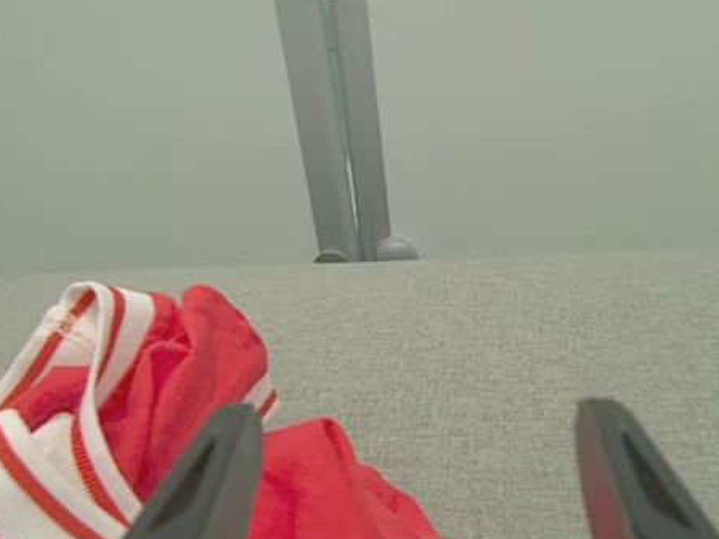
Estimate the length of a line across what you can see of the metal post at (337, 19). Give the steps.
True span ≈ 7.8 cm
Edges: (278, 29), (370, 15)
Apparent span = √((370 - 278)² + (29 - 15)²) = 93 px
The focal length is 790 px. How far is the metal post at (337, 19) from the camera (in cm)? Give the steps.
Distance = focal length × true span / apparent span = 790 × 7.8 / 93 = 66.3 cm
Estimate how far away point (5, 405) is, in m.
0.211
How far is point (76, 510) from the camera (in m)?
0.167
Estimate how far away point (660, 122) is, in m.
0.666
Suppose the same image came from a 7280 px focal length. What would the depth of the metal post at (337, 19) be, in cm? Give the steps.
Distance = focal length × true span / apparent span = 7280 × 7.8 / 93 = 610.6 cm
